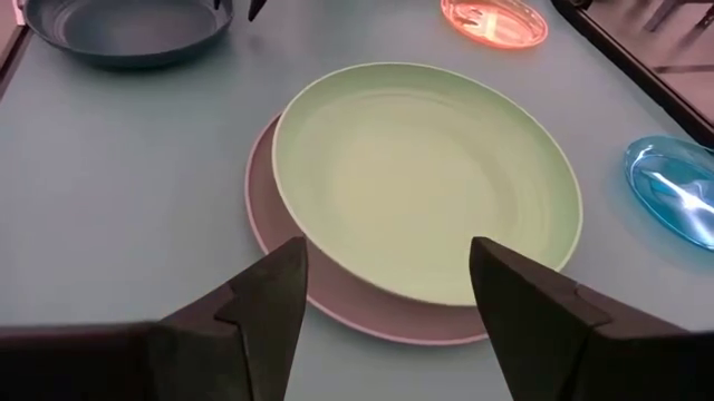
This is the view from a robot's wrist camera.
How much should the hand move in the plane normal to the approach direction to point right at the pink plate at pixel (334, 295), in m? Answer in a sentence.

The alignment correction needed for the pink plate at pixel (334, 295) in the gripper frame is 0.027 metres to the left and 0.086 metres down.

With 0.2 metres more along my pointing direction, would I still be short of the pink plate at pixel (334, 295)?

no

